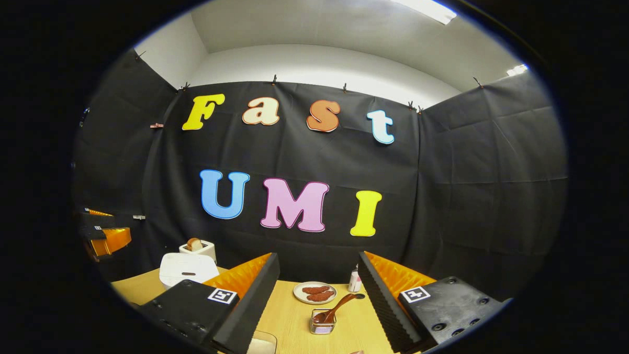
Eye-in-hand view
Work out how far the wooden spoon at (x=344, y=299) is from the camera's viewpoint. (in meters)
0.373 m.
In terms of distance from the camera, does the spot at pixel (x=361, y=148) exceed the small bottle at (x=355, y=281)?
Yes.
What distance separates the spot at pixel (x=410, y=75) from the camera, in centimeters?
132.8 cm.
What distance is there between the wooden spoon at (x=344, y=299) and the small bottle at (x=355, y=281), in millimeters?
280 mm.
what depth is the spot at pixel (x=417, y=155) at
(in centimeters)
100.4 cm.
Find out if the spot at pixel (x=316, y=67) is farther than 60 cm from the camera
Yes.
